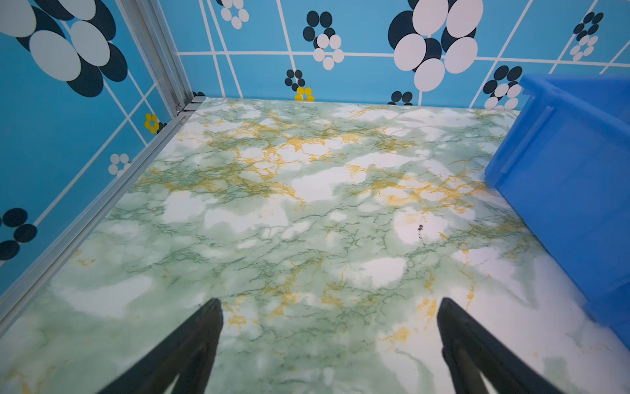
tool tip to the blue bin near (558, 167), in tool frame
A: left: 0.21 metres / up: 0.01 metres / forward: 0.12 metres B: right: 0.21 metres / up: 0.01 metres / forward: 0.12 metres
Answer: B: right: 0.21 metres / up: 0.01 metres / forward: 0.12 metres
